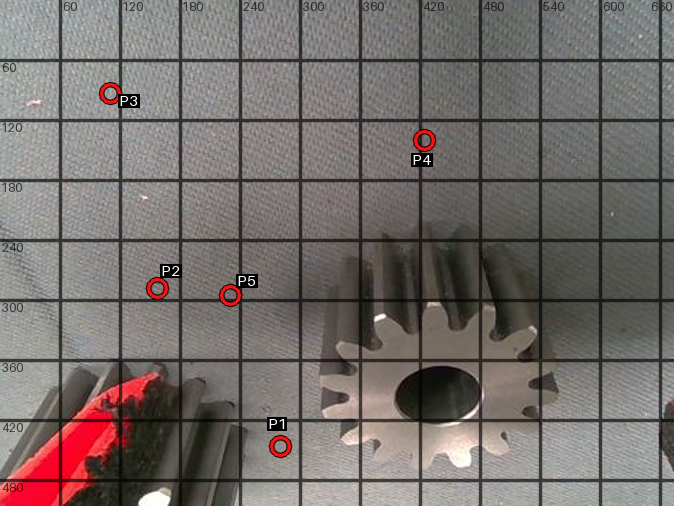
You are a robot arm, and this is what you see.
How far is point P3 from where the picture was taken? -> 0.096 meters or so.
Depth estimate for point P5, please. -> Approximately 0.118 meters.
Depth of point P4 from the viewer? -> About 0.099 meters.
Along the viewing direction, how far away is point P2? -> Looks like 0.118 meters.
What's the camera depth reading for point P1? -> 0.147 meters, roughly.
